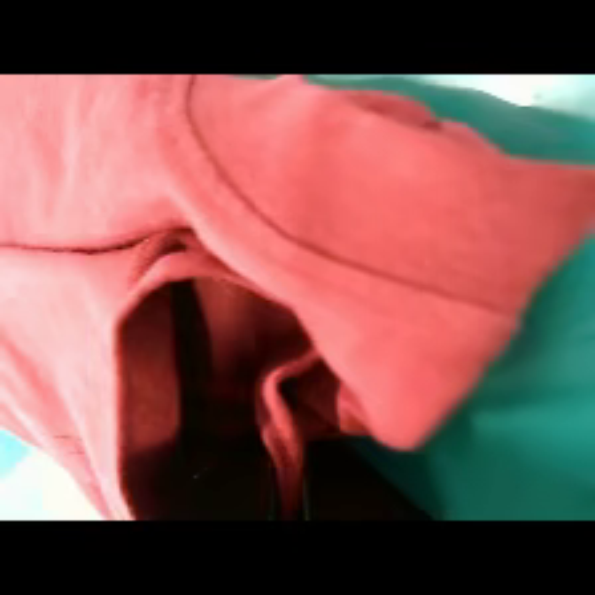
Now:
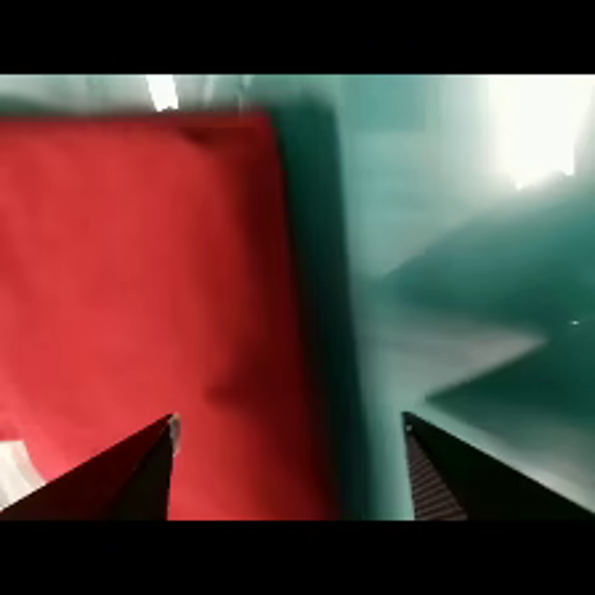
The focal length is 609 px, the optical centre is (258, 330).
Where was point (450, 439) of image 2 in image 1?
on the gripper
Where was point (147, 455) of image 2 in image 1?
on the gripper
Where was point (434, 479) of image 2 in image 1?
on the gripper
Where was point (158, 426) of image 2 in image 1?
on the gripper
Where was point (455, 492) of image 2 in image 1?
on the gripper
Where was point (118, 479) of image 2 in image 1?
on the gripper
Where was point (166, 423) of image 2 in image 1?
on the gripper
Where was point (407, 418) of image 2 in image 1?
on the gripper
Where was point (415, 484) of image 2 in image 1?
on the gripper
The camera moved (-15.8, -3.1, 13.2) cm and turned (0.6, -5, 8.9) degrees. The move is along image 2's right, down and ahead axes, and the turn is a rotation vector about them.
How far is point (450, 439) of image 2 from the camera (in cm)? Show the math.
Same point in image 1: it moves with the camera, so can't triangulate
Estimated depth ≈ 16.8 cm
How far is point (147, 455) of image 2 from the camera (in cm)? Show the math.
Same point in image 1: it moves with the camera, so can't triangulate
Estimated depth ≈ 16.5 cm
